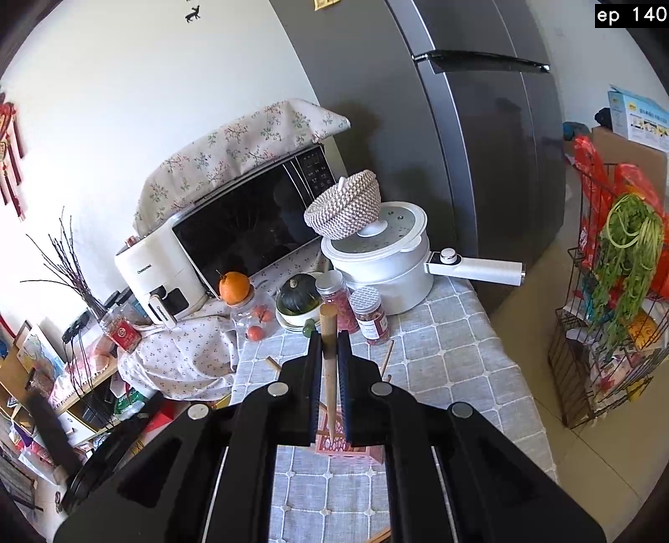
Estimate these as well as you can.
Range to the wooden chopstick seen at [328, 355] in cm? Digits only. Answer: 12.3
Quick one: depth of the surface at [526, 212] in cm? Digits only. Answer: 63.0
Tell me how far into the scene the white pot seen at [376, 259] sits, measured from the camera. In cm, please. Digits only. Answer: 45.5
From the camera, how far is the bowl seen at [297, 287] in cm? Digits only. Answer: 60.5
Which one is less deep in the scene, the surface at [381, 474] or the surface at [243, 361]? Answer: surface at [381, 474]
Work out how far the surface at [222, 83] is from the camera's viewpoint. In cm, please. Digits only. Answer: 67.6
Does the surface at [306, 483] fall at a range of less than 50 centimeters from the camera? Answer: yep
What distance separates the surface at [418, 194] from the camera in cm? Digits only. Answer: 67.4
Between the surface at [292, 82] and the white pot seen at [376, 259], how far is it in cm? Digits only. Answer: 80.8
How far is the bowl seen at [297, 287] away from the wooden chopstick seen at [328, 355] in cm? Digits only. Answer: 48.7
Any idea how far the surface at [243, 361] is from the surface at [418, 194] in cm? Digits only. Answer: 66.0
